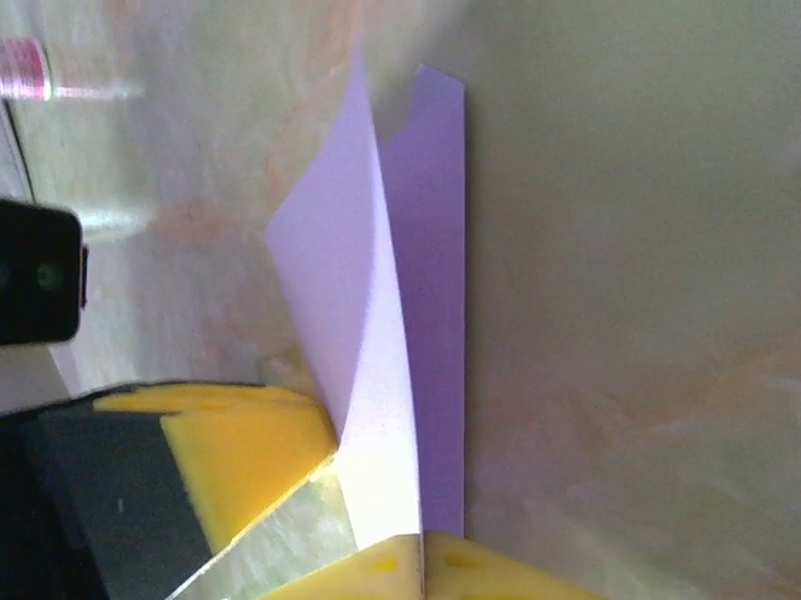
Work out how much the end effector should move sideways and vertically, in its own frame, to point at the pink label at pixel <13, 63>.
21.3 cm to the left, 8.5 cm up.
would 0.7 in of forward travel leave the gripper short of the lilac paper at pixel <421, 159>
Yes.
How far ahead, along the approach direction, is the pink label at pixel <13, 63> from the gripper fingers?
25.7 cm.
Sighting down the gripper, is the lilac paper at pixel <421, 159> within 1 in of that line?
No.
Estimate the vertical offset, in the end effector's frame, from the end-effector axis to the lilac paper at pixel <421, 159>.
5.9 cm up.
